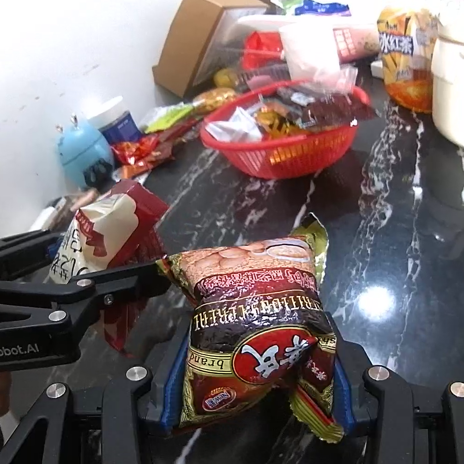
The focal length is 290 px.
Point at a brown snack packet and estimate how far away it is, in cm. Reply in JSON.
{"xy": [259, 329], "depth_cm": 8.4}
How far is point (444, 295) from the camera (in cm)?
15.4
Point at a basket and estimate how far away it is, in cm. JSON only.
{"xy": [300, 154], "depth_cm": 23.2}
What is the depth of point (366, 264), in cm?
18.8
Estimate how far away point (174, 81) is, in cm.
52.3
